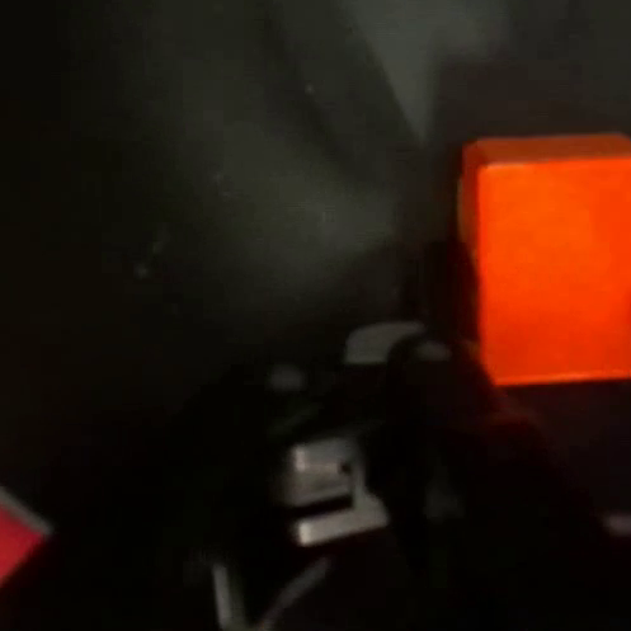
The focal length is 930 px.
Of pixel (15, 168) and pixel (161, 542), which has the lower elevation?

pixel (15, 168)

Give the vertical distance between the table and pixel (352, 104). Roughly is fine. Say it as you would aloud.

zero centimetres

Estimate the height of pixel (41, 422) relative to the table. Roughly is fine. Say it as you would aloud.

five centimetres

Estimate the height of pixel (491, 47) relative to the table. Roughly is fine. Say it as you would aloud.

zero centimetres

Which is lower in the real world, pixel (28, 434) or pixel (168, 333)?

pixel (168, 333)

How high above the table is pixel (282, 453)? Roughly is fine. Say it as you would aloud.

seven centimetres

